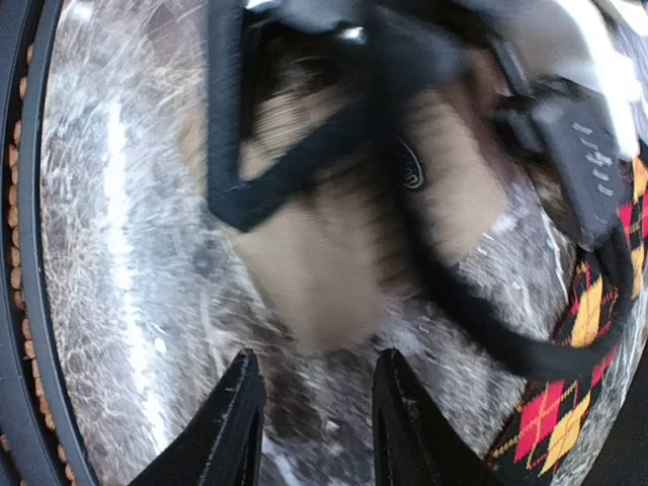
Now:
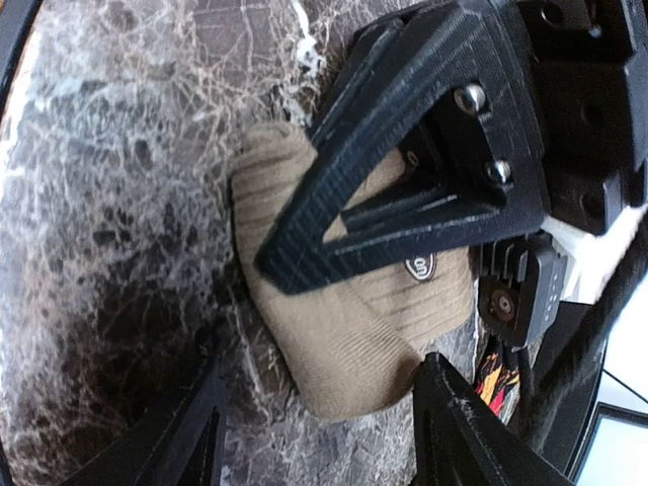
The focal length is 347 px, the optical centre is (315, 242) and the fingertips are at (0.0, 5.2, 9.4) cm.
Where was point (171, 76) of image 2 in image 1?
[141, 80]
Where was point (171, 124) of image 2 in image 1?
[147, 110]
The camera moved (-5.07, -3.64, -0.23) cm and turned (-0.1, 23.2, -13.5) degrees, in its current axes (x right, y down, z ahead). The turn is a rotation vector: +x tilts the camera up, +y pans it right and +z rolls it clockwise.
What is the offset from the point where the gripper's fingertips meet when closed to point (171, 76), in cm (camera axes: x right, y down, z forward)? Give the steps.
In image 1: (141, 80)
Lens distortion: too large to triangulate
Estimated depth ≈ 8.4 cm
Right of the camera ≈ -4.0 cm
Down from the camera ≈ -4.6 cm
From the fingertips = (right, down, depth) - fingertips = (-4.0, -4.6, 8.4) - (0.0, 5.2, 9.4) = (-4.0, -9.8, -1.0) cm
Between the fingers? no
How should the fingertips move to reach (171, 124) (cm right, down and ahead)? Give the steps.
In image 1: (147, 110)
Lens distortion: too large to triangulate
Estimated depth ≈ 8.5 cm
Right of the camera ≈ -3.9 cm
Down from the camera ≈ -3.2 cm
From the fingertips = (right, down, depth) - fingertips = (-3.9, -3.2, 8.5) - (0.0, 5.2, 9.4) = (-3.9, -8.4, -0.9) cm
Between the fingers? no
